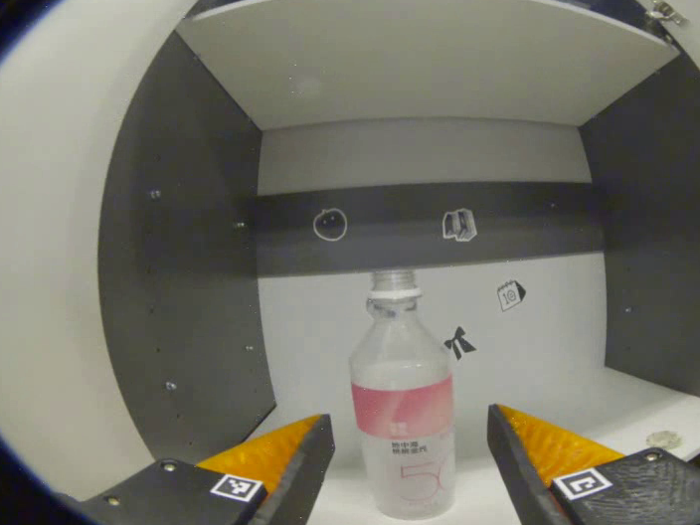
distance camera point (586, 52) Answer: Point (586, 52) sits about 7.8in away.
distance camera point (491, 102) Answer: Point (491, 102) sits about 13.8in away.
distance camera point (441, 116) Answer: Point (441, 116) sits about 15.8in away.
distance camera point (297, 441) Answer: Point (297, 441) sits about 5.0in away.
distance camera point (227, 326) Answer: Point (227, 326) sits about 12.1in away.
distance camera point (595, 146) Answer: Point (595, 146) sits about 14.0in away.
